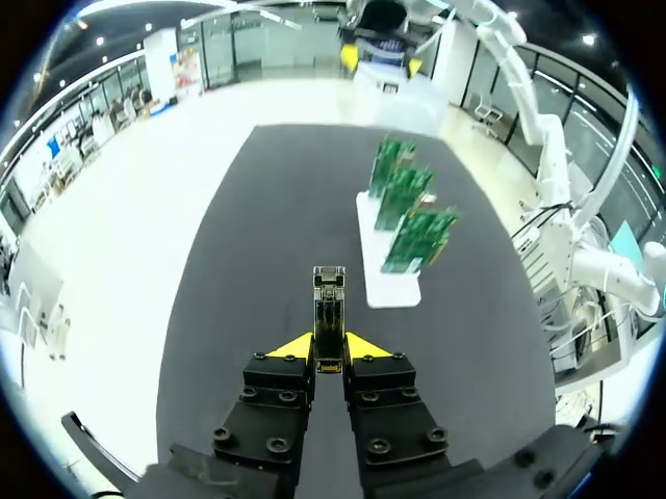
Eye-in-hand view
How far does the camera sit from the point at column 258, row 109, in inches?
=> 103.8 in
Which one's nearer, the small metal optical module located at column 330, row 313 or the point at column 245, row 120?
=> the small metal optical module located at column 330, row 313
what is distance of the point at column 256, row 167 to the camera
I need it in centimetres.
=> 47.2 cm
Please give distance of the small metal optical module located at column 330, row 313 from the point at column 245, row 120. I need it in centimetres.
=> 320.4 cm
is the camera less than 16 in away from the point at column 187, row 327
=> yes
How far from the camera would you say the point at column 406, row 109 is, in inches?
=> 75.3 in
